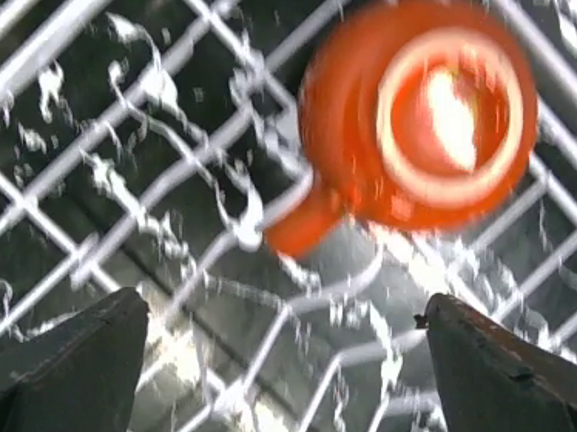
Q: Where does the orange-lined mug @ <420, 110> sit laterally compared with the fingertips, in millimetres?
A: Right by 39 millimetres
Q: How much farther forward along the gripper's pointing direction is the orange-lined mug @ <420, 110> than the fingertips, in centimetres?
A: 6 centimetres
